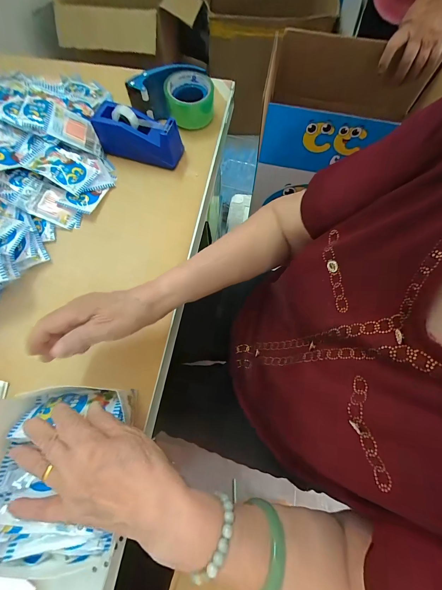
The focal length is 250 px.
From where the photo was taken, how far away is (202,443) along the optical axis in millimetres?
497

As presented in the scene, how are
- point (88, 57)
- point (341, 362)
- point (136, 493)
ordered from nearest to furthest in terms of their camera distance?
point (136, 493), point (341, 362), point (88, 57)

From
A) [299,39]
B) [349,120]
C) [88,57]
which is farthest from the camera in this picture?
[88,57]

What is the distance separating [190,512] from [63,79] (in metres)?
0.794

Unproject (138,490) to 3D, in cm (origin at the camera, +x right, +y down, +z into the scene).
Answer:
(-6.7, 15.9, 20.3)

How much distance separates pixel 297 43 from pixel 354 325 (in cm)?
53.6

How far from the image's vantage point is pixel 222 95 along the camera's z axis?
1.774 feet

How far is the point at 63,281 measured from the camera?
0.438m

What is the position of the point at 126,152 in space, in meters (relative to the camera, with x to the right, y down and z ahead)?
(-0.182, -0.272, 0.481)

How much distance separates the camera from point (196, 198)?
19.58 inches

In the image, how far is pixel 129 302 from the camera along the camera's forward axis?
0.880 ft

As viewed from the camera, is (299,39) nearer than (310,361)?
No

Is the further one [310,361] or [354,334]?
[310,361]

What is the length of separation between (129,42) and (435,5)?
104.9cm

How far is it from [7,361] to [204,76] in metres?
0.607

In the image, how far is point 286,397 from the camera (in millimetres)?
285

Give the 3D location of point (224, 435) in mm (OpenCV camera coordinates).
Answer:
(6, 274, 489)

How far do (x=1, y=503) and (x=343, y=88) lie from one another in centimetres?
80.0

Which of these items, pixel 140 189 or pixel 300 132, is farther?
pixel 140 189

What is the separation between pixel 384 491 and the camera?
0.189 meters

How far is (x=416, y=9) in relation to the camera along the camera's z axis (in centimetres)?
42.3

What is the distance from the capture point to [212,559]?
202 millimetres

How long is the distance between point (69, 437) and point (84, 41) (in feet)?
4.869
